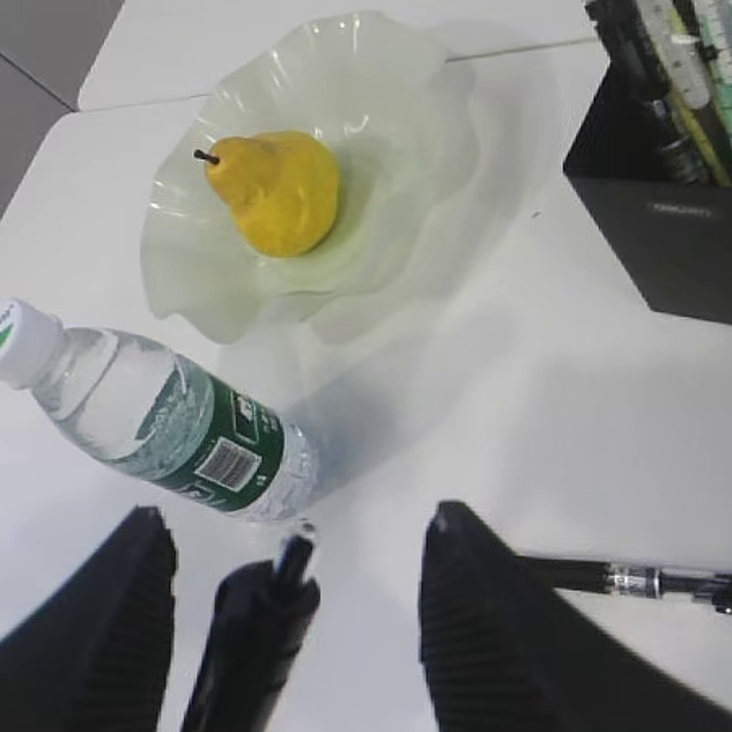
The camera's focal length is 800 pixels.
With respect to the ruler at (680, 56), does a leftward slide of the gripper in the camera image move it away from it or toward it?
away from it
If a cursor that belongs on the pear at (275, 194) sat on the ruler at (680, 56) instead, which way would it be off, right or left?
right
